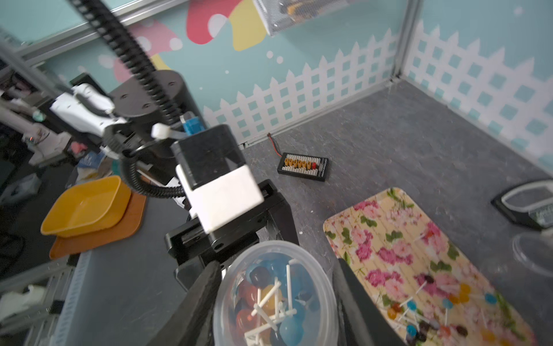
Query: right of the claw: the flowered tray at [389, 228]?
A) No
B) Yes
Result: B) Yes
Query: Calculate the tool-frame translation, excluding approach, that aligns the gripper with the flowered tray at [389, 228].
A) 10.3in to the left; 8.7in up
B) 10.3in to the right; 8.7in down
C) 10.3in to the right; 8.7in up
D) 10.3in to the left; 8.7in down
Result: B) 10.3in to the right; 8.7in down
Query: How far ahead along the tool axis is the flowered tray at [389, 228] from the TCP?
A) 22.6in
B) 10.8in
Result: B) 10.8in
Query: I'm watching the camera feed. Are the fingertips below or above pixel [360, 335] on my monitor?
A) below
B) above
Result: B) above
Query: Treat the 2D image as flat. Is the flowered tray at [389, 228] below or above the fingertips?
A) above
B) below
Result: A) above
